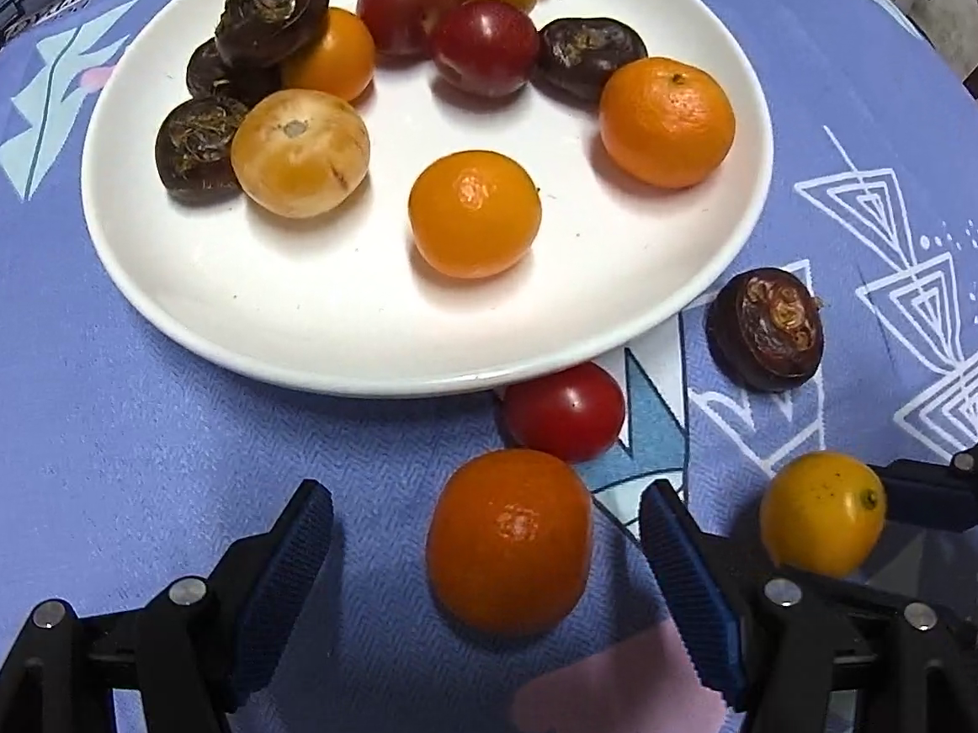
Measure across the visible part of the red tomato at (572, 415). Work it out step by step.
True size ≈ 3.2 cm
Edge pixels: (508, 435), (625, 399)
Apparent size = √((625 - 508)² + (435 - 399)²) = 122 px
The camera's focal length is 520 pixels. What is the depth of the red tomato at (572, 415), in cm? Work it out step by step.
Depth = focal length × true size / apparent size = 520 × 3.2 / 122 = 13.6 cm
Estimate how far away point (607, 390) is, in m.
0.129
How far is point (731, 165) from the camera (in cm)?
15.3
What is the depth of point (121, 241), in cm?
12.6
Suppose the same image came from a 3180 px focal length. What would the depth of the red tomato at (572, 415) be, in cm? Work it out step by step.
Depth = focal length × true size / apparent size = 3180 × 3.2 / 122 = 83.4 cm
